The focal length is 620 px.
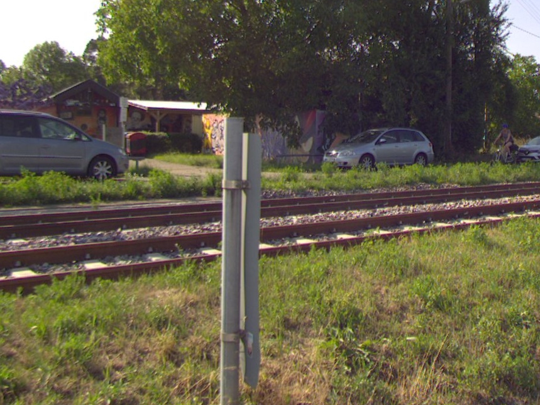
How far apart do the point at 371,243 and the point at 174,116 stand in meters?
42.7

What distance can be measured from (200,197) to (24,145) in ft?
17.6

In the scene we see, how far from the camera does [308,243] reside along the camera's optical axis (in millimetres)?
7621

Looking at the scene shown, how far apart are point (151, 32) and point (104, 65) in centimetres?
628

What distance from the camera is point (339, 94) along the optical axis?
27450 millimetres

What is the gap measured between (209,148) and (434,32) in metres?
17.2

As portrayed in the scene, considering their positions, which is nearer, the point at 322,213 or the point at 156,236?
the point at 156,236

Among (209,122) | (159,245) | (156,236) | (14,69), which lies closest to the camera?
(159,245)

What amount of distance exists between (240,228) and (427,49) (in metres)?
21.0

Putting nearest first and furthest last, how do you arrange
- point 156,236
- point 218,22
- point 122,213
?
point 156,236 → point 122,213 → point 218,22

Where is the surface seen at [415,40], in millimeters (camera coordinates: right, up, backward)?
(6529, 6999, -27058)

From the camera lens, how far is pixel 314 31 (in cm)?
2734

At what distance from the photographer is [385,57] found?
26423 millimetres

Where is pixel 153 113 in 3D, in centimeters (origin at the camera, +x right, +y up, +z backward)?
(-849, 640, -4753)

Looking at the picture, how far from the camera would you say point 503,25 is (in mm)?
28483

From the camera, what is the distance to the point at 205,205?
1093cm

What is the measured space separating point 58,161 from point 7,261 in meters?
9.55

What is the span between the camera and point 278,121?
89.5ft

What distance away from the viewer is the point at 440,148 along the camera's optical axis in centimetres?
2779

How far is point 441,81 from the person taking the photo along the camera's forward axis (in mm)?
27269

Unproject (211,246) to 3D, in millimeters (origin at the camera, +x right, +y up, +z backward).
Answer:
(-658, -485, -7490)

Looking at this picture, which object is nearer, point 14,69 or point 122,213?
point 122,213

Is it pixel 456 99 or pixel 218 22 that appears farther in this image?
pixel 456 99
